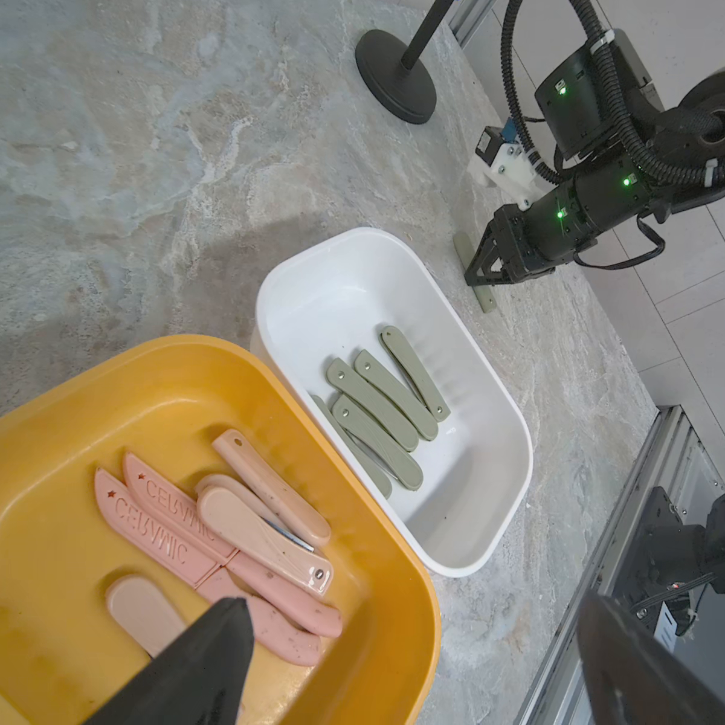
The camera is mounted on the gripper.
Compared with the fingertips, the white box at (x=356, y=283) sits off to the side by 5.9cm to the left.
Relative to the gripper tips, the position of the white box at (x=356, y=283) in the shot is higher.
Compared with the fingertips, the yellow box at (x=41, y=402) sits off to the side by 16.4cm to the left.
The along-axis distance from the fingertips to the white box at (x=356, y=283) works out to 30.1cm.
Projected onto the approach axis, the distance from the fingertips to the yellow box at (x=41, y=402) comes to 8.9cm.
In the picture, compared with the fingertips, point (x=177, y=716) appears lower.
